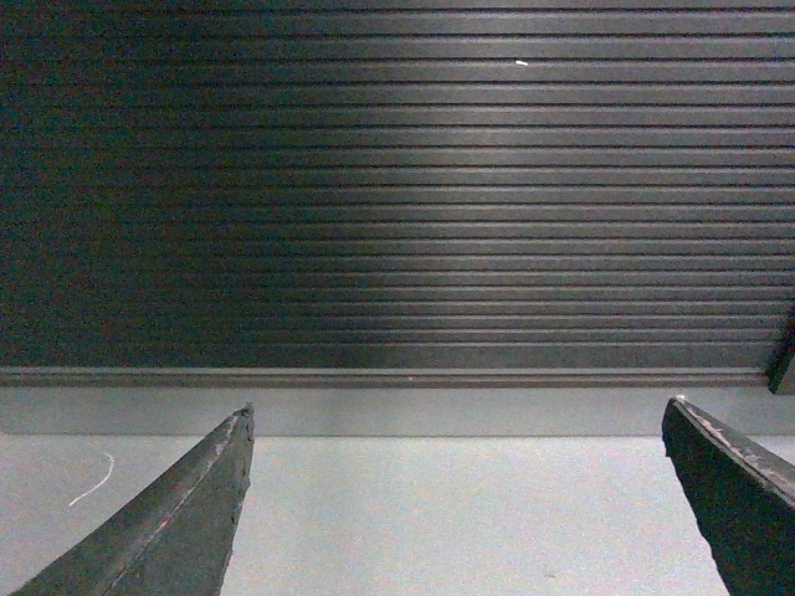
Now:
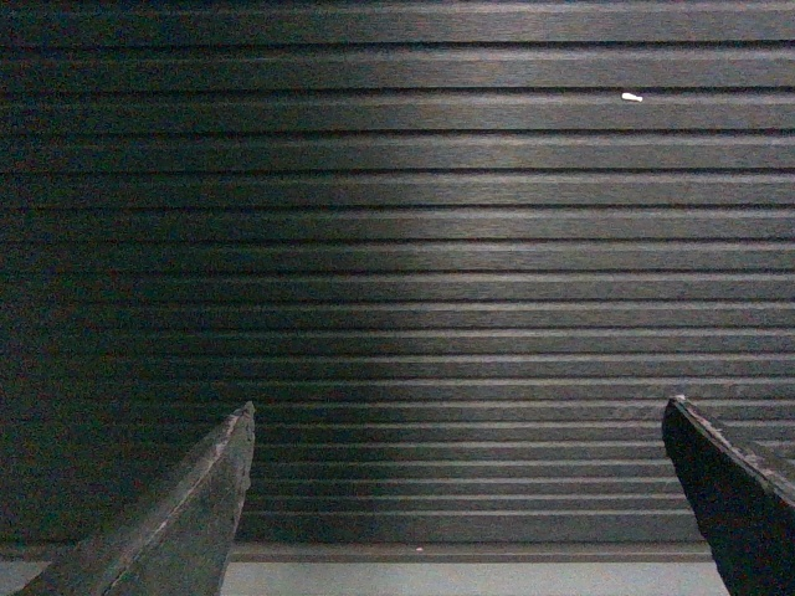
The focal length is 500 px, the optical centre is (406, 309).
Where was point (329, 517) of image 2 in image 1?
[346, 347]
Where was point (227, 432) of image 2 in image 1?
on the gripper
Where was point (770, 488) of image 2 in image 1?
on the gripper
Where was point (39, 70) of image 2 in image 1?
[197, 51]
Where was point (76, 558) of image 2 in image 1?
on the gripper
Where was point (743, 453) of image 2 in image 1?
on the gripper
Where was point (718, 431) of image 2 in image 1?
on the gripper
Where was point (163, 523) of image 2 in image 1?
on the gripper
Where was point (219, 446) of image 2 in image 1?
on the gripper
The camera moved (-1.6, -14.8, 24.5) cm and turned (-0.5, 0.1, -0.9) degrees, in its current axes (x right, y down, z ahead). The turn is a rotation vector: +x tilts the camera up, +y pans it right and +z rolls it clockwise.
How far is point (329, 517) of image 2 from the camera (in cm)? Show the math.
In image 1: (346, 347)
Lens distortion: small
Without the rotation = (346, 347) rotated by (0.5, -0.1, 0.9) degrees = (345, 342)
Parallax in y = 342 - 517 = -175 px
Pixels from centre = 342 - 309 = 33 px
Depth = (focal length * move down - pixels from centre * move ahead) / parallax = (500 * (-14.8) - 33 * 24.5) / (-175) = (-7400 - 808.5) / (-175) = -8208.5 / (-175) = 46.9 cm
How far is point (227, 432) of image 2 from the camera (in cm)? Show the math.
In image 1: it moves with the camera, so can't triangulate
Depth by eye: about 9.1 cm
